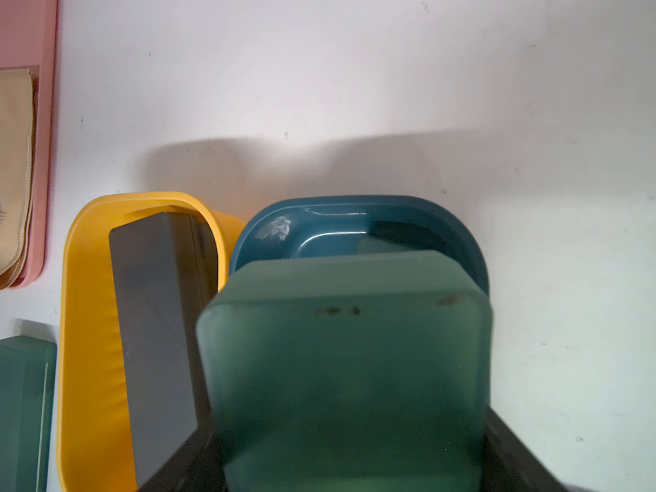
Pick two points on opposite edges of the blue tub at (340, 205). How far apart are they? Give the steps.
True span ≈ 14.4 cm
Edge pixels: (244, 229), (479, 248)
Span in pixels = sqrt((479 - 244)^2 + (248 - 229)^2) = 236 px
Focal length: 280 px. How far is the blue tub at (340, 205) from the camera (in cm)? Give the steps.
Distance from the camera = focal length * true span / span in pixels = 280 * 14.4 / 236 = 17.1 cm
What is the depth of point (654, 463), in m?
0.181
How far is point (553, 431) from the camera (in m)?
0.196
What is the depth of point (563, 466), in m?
0.194
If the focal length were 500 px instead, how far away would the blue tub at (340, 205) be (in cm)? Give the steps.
Distance from the camera = focal length * true span / span in pixels = 500 * 14.4 / 236 = 30.5 cm
